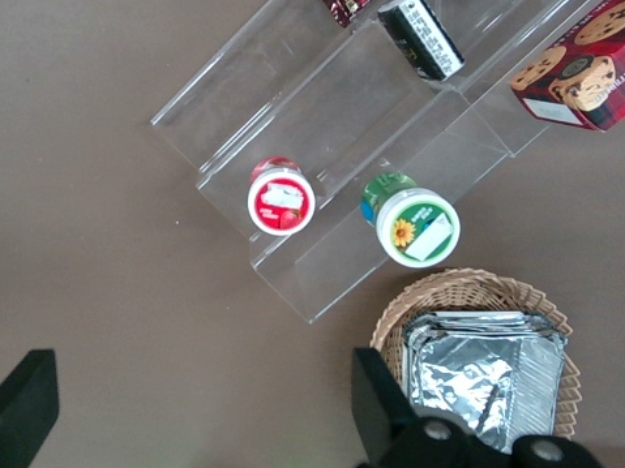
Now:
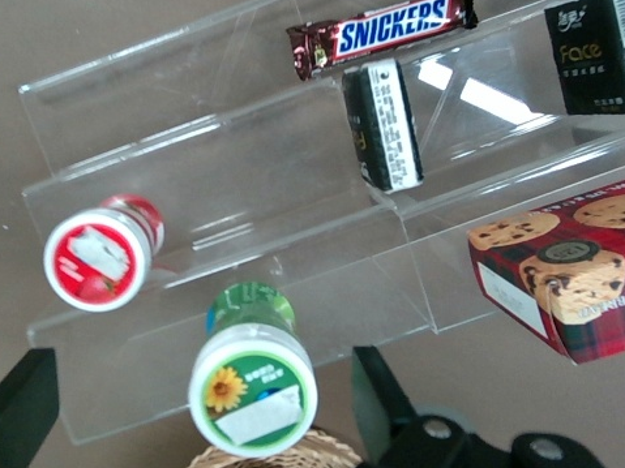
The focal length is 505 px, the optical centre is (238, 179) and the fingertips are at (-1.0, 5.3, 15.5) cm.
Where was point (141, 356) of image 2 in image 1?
[328, 251]
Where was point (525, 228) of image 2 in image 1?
[545, 63]
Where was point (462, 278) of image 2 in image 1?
[517, 113]
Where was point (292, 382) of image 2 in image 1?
[439, 212]
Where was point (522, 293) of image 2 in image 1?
[557, 105]
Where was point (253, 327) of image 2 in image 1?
[403, 192]
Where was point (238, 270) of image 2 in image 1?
[359, 178]
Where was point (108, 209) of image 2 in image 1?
[271, 168]
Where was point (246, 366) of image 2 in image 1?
[409, 214]
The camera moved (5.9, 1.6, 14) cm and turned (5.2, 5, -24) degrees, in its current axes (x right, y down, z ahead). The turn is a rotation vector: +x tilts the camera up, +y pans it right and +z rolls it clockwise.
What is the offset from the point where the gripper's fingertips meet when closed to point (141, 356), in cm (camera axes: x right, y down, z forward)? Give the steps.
Same point in image 1: (328, 251)
Lens distortion: small
Corrected for the turn = (328, 251) rotated by (-5.2, -5, 24) degrees = (239, 318)
Disparity in x = 239 - 141 = 98 px
Pixels from centre = 239 - 238 = 1 px
Depth = (focal length × move right - pixels from centre × move ahead) / disparity = (505 × 5.9 - 1 × 14) / 98 = (2979.5 - 14) / 98 = 2965.5 / 98 = 30.3 cm
Right of the camera = (x - centre x) × depth / focal length = (141 - 238) × 30.3 / 505 = -5.8 cm
Down from the camera = (y - centre y) × depth / focal length = (356 - 179) × 30.3 / 505 = 10.6 cm
Offset = (right, down, depth) - fingertips = (-5.8, 10.6, 30.3) - (-1.0, 5.3, 15.5) = (-4.8, 5.3, 14.8) cm
If I closed now, would that point be between the fingertips? no
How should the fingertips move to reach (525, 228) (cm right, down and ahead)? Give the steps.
Same point in image 1: (545, 63)
Lens distortion: small, but there's too little parallax to triangulate reliably
Depth ≈ 26.0 cm
Right of the camera = (x - centre x) × depth / focal length = (525 - 238) × 26.0 / 505 = 14.8 cm
Down from the camera = (y - centre y) × depth / focal length = (228 - 179) × 26.0 / 505 = 2.5 cm
Offset = (right, down, depth) - fingertips = (14.8, 2.5, 26.0) - (-1.0, 5.3, 15.5) = (15.8, -2.8, 10.5) cm
If I closed now, would that point be between the fingertips? no
